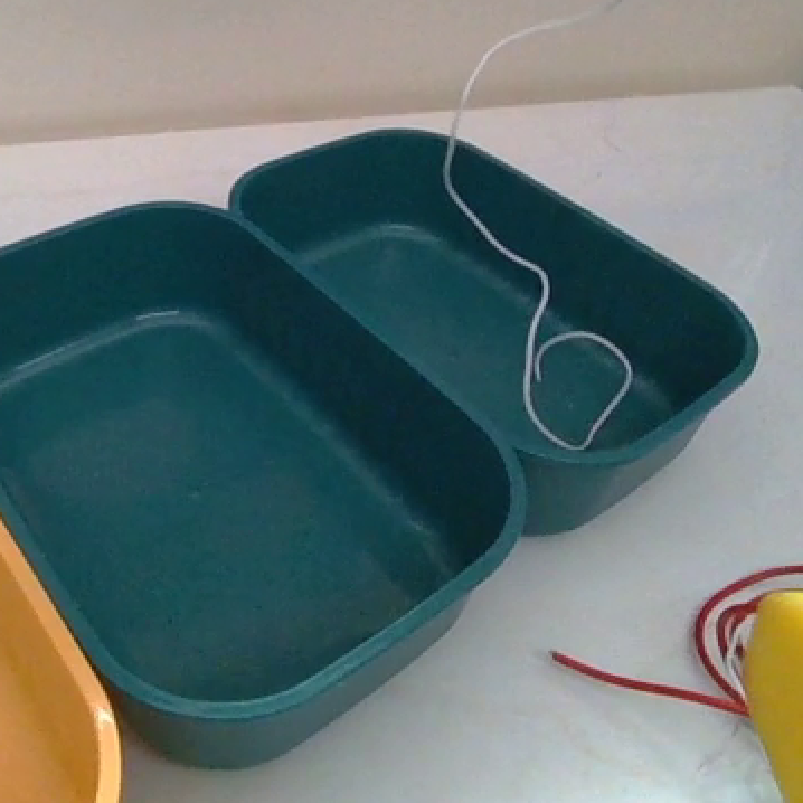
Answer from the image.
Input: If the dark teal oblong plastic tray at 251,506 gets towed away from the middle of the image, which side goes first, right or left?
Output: left
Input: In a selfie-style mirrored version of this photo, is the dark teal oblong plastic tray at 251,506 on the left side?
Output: no
